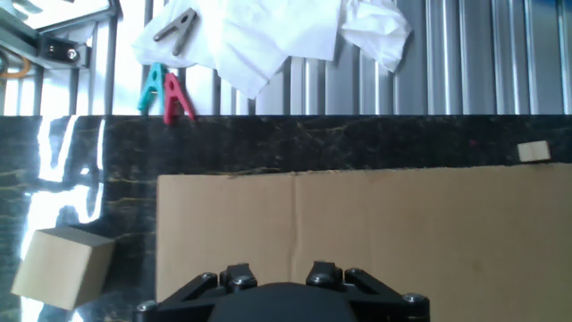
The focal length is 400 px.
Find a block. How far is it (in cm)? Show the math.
Pixel: (63, 271)
Edge pixels: (26, 255), (103, 279)
Size in the image = sqrt((103 - 26)^2 + (279 - 255)^2) = 81 px
Physical size ≈ 7.7 cm
Distance from the camera = focal length * physical size / size in the image = 400 * 7.7 / 81 = 38.0 cm
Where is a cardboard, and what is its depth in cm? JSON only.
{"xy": [456, 233], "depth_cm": 43.7}
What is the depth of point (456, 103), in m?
0.462
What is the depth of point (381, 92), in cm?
46.2
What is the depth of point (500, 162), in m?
0.452
